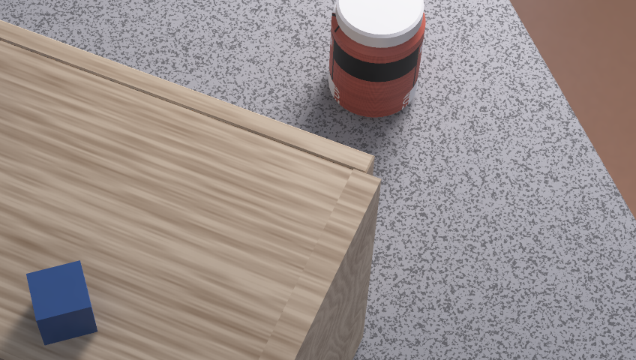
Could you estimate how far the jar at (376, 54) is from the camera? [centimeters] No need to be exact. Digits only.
98
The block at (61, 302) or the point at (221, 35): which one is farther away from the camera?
point at (221, 35)
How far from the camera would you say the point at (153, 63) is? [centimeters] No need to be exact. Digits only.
108
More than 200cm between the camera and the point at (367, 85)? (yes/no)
No.
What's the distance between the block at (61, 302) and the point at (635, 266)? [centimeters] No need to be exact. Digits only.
47
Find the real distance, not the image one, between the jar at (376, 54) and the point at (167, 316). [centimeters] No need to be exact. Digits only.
34
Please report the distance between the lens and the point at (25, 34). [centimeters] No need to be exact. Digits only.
82
